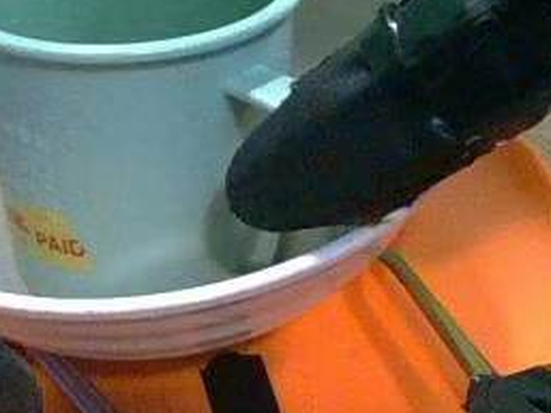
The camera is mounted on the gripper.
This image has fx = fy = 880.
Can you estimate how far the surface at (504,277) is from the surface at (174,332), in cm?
About 10.4 cm.

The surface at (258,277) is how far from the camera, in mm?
About 167 mm.

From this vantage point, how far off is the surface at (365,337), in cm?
About 23.1 cm.

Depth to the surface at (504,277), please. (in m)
About 0.238 m.

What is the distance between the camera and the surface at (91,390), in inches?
About 8.3 in.

